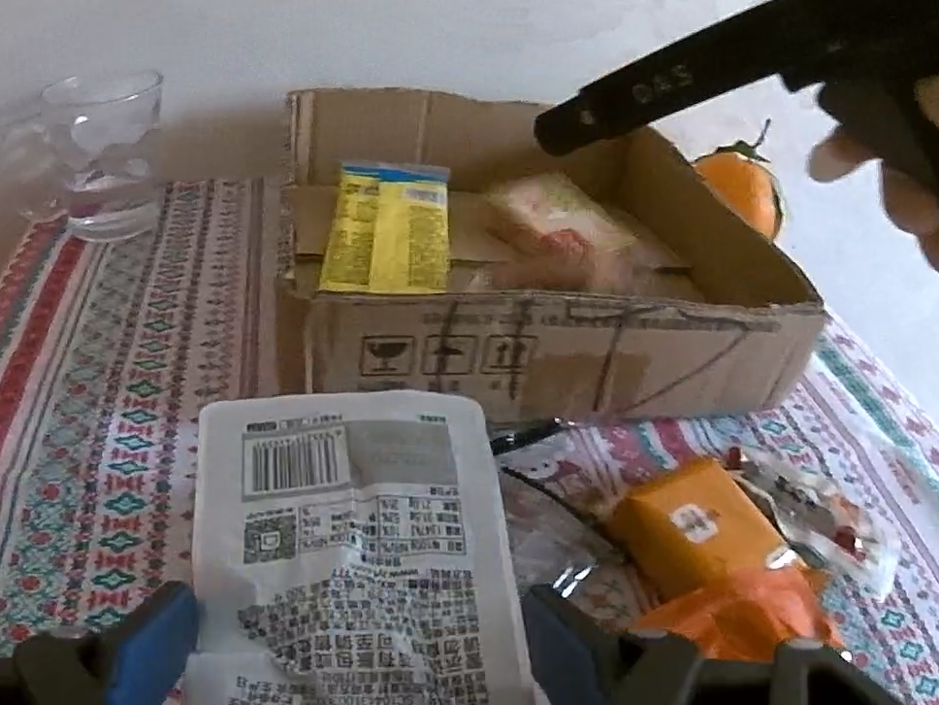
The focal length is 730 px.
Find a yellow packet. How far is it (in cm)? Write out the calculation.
Pixel: (387, 244)
Edge pixels: (332, 225), (447, 232)
Apparent size = √((447 − 332)² + (232 − 225)²) = 115 px
Actual size ≈ 6.3 cm
Depth = focal length × actual size / apparent size = 730 × 6.3 / 115 = 40.0 cm
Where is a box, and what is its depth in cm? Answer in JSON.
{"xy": [727, 331], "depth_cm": 28.4}
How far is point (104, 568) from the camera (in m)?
0.248
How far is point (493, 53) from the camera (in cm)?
45.4
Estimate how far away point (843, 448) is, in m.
0.324
